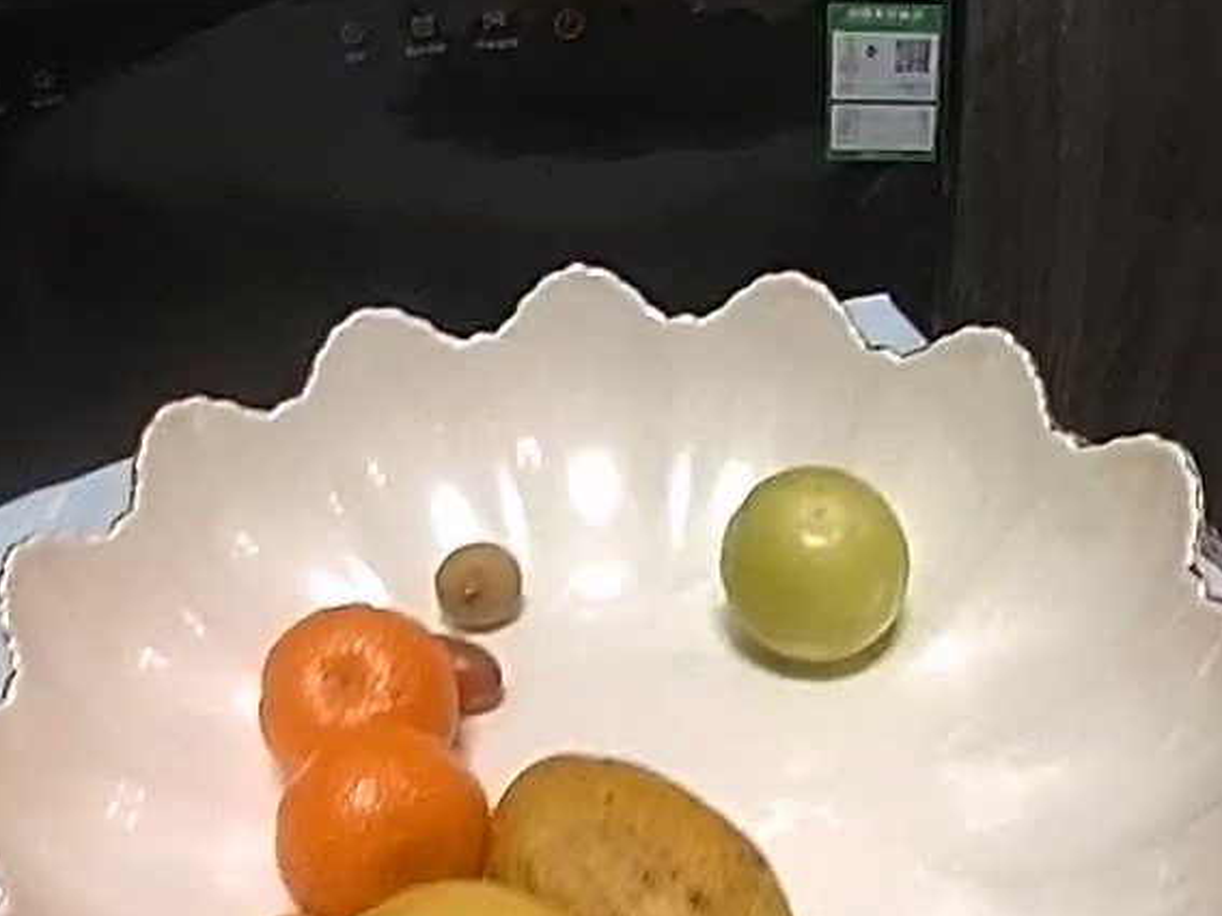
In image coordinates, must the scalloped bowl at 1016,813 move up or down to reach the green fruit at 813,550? up
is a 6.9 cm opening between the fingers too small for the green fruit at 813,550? no
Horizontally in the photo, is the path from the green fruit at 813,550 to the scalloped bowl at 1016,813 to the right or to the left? right
